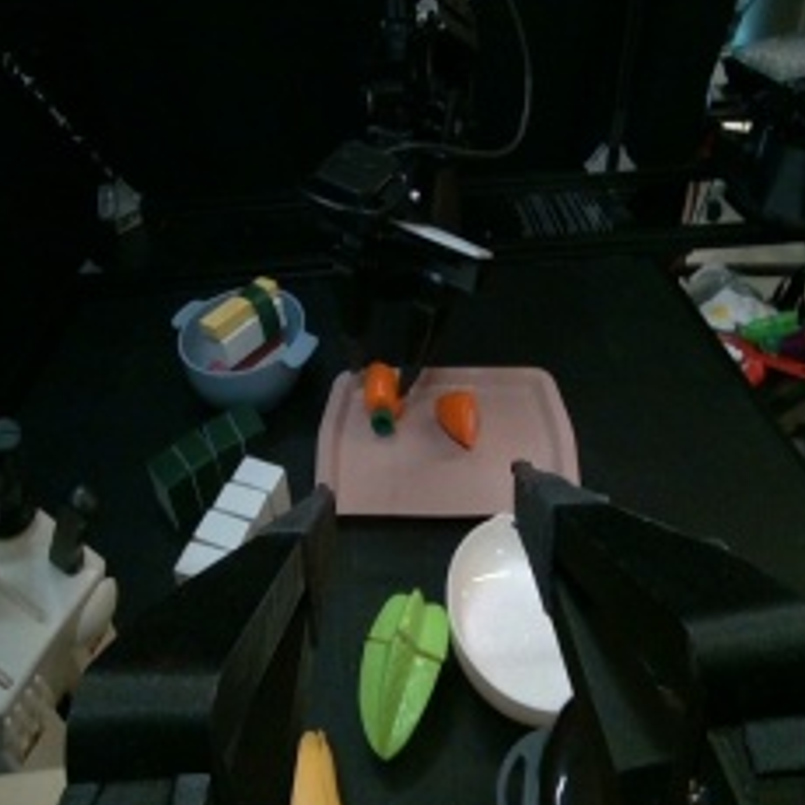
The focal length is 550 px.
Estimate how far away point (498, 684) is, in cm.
33.6
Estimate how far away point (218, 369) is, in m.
0.50
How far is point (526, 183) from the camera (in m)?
0.80
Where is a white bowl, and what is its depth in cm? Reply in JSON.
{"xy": [516, 610], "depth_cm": 36.9}
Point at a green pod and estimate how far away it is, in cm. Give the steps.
Location: (404, 666)
Edges: (361, 659), (432, 688)
Apparent size = √((432 - 361)² + (688 - 659)²) = 77 px
True size ≈ 4.5 cm
Depth = focal length × true size / apparent size = 550 × 4.5 / 77 = 32.1 cm
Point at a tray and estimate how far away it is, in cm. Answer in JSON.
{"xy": [439, 453], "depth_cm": 47.6}
